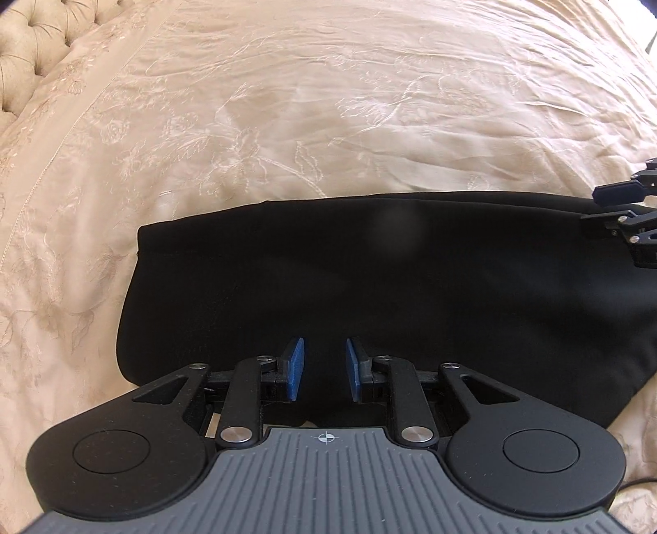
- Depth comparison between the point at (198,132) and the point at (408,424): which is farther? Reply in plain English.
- The point at (198,132) lies farther out.
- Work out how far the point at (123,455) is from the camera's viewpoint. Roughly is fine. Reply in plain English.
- It's about 0.04 metres away.
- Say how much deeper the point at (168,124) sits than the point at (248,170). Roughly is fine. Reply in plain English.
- 0.04 metres behind.
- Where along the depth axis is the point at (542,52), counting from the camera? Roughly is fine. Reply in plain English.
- Looks like 0.25 metres.
